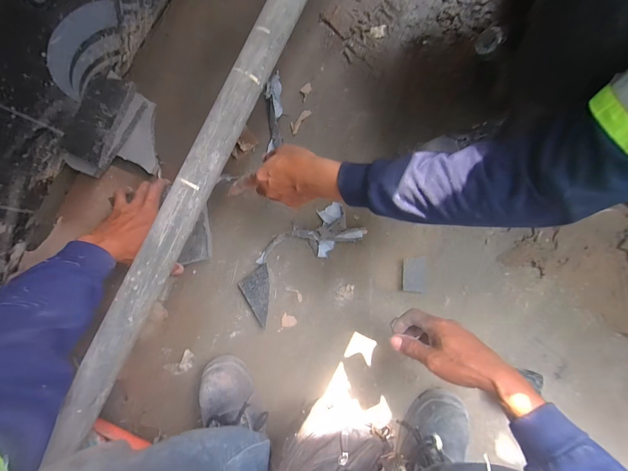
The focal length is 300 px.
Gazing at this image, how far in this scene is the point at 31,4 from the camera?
0.45m

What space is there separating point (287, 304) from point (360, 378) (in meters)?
0.21

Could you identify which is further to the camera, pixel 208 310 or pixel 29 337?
pixel 208 310

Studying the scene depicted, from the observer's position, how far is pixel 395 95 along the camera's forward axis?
0.65 meters

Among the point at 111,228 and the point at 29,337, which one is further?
the point at 111,228

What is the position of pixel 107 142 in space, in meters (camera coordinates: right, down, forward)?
(-0.407, -0.183, 0.584)

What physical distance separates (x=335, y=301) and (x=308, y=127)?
1.215 ft

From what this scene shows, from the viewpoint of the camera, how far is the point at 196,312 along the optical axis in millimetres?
605

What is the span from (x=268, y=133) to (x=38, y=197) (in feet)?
1.55

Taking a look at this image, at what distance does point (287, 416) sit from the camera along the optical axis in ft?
1.86

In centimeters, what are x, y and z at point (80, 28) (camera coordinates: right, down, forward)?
(-40.8, -36.1, 51.7)

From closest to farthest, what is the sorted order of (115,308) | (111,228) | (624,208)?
(115,308) → (111,228) → (624,208)

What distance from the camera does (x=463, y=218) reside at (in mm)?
315

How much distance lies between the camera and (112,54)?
0.59 m

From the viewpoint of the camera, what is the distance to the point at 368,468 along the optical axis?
0.39m

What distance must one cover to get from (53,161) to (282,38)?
51.3 centimetres

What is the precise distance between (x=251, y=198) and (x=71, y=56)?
39.4cm

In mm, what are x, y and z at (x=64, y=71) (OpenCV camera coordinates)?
(-444, -292, 527)

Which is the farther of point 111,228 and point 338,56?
point 338,56

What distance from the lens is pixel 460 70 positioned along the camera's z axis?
2.085 ft

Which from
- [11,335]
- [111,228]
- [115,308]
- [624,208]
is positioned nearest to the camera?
[11,335]

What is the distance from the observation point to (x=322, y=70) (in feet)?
2.10

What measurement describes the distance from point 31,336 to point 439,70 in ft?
2.64
